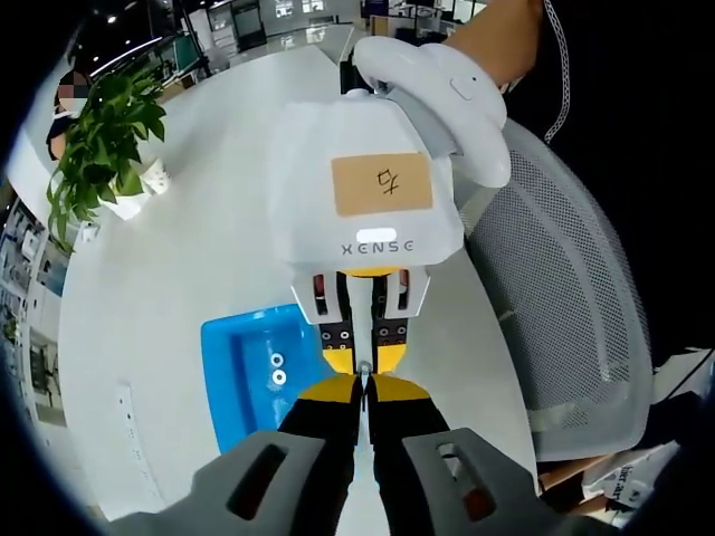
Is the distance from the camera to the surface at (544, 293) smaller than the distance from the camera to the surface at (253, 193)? Yep
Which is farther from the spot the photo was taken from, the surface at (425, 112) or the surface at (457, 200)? The surface at (457, 200)
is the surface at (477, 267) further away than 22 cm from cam Yep
